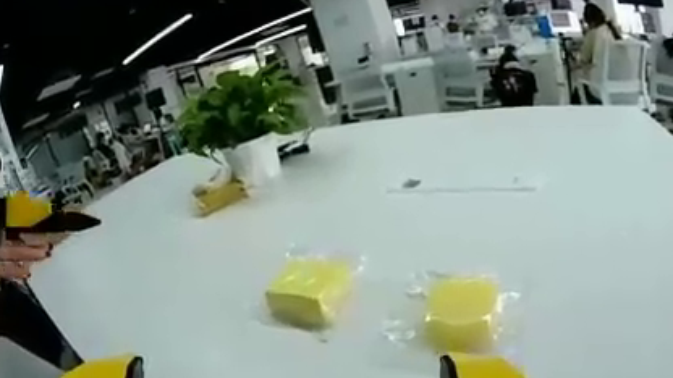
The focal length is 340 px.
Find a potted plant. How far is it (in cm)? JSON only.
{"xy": [228, 120], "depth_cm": 84.0}
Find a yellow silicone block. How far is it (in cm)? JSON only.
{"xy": [308, 293], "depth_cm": 38.7}
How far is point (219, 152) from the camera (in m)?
0.93
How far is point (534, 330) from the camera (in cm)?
26.2
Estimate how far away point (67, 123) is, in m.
4.98
